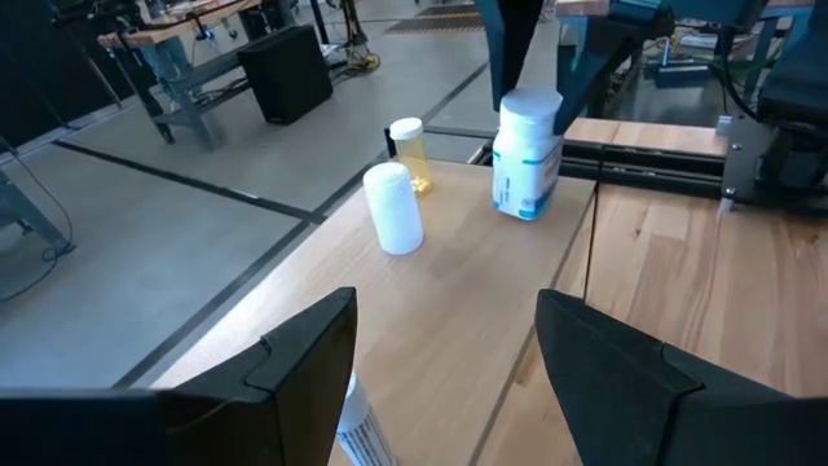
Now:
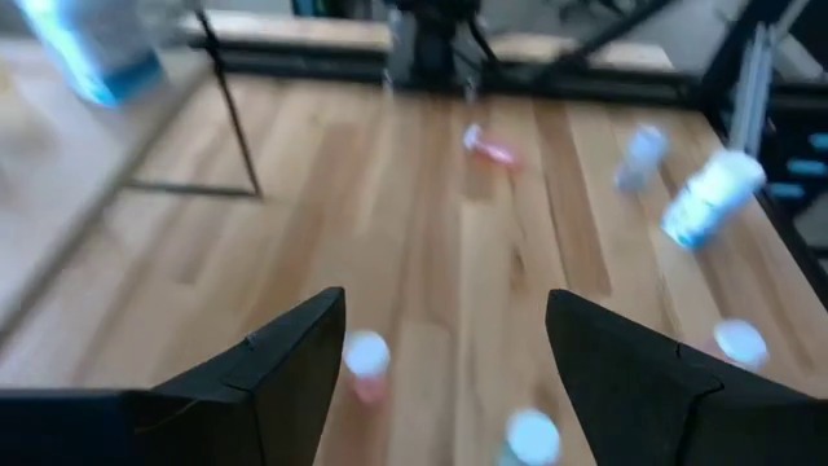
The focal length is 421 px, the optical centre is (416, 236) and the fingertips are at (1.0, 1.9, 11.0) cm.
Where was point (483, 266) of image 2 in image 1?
out of view
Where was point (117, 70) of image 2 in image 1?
[542, 194]
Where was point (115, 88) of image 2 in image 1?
[537, 208]
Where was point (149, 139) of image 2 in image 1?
[565, 253]
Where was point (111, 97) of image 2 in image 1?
[533, 215]
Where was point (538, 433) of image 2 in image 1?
out of view
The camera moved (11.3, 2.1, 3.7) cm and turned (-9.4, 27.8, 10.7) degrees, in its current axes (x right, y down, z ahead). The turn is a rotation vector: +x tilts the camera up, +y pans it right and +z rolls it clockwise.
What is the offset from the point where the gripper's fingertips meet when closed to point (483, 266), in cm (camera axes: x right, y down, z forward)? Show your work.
Same point in image 1: out of view, so can't triangulate
Depth by eye ≈ 37.2 cm
Right of the camera = (x − centre x) × depth ÷ focal length = (483 − 416) × 37.2 ÷ 421 = 5.9 cm
Down from the camera = (y − centre y) × depth ÷ focal length = (266 − 236) × 37.2 ÷ 421 = 2.7 cm
Offset = (right, down, depth) − fingertips = (5.9, 2.7, 37.2) − (1.0, 1.9, 11.0) = (4.9, 0.8, 26.2) cm
Is that point where the fingertips would close? no
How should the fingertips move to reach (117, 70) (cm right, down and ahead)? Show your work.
Same point in image 1: (542, 194)
Lens distortion: small
Corrected for the turn = (542, 194) rotated by (9.4, -27.8, -10.7) degrees = (318, 119)
Shift in x = 318 − 117 = 201 px
Pixels from centre = 318 − 416 = -98 px
Depth = (focal length × move right − pixels from centre × move ahead) ÷ shift = (421 × 11.3 − (-98) × 3.7) ÷ 201 = (4757.3 − (-362.6)) ÷ 201 = 5119.9 ÷ 201 = 25.5 cm
Right of the camera ≈ -18.4 cm
Down from the camera ≈ -10.2 cm
Offset = (right, down, depth) − fingertips = (-18.4, -10.2, 25.5) − (1.0, 1.9, 11.0) = (-19.4, -12.1, 14.5) cm
Is that point where the fingertips would close? no
